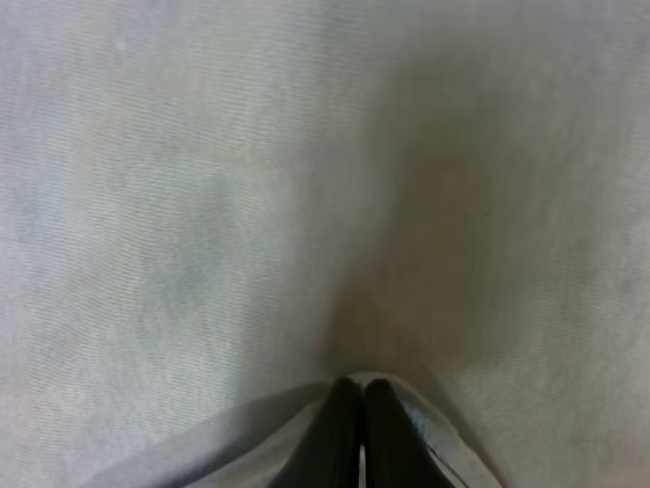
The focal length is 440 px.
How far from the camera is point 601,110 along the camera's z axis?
0.086 meters

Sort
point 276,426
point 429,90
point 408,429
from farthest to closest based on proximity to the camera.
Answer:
1. point 276,426
2. point 429,90
3. point 408,429

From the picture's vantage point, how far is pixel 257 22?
9.4 centimetres

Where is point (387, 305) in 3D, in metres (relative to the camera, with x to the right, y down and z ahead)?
(0.015, 0.014, 0.101)

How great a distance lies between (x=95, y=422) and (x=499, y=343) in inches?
4.10

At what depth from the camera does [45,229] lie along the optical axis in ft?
0.360

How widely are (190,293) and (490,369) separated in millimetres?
73

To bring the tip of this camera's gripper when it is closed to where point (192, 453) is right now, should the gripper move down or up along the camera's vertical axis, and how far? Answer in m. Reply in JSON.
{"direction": "down", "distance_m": 0.020}

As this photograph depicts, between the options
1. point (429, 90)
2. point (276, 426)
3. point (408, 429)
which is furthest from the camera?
point (276, 426)

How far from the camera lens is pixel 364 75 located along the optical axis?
0.092 meters

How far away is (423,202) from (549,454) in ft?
0.227

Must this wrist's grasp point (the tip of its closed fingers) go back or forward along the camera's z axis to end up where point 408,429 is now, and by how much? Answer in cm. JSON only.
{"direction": "back", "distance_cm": 2.6}

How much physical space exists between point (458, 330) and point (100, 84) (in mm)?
98

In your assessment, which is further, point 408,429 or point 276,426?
point 276,426

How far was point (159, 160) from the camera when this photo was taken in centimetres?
10.2

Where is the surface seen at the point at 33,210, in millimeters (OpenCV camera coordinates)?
(-69, -8, 109)

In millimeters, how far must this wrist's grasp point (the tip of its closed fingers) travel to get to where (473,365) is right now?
29

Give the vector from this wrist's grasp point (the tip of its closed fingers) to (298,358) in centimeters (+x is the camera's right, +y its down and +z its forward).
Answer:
(-1.4, -0.7, 1.2)

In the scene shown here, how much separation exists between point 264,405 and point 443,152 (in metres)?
0.074

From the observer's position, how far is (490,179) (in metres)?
0.092

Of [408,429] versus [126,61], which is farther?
[126,61]

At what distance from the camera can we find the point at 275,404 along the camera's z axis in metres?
0.110

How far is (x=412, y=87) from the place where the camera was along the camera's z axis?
91 millimetres

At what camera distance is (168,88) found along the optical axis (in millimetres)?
99

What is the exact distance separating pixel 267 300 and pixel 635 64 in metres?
0.094

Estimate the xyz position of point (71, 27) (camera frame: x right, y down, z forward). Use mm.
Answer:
(-55, -47, 100)

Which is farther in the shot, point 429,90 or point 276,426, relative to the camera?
point 276,426
